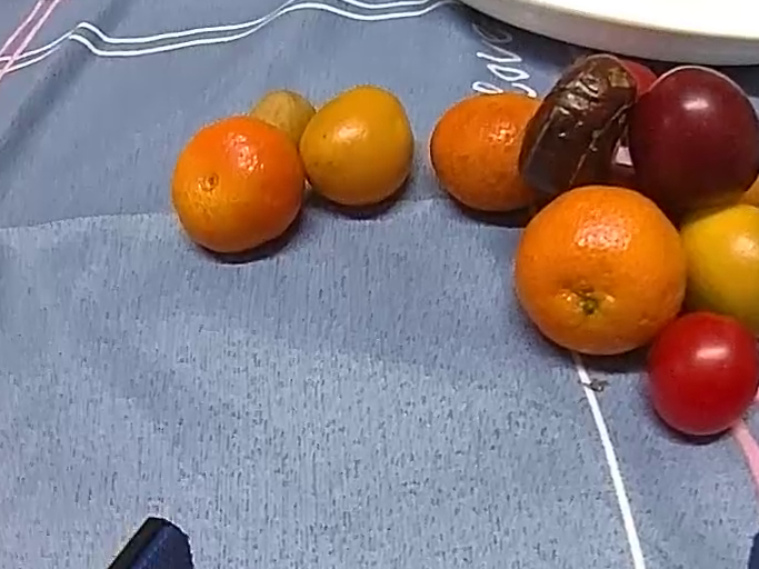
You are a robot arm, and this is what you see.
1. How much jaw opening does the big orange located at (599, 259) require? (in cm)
It's about 4.4cm across.
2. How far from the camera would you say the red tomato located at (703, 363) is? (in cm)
It's about 16.2cm away.
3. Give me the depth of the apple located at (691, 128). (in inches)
Depth: 6.6in.
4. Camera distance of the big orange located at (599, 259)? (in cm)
It's about 16.4cm away.
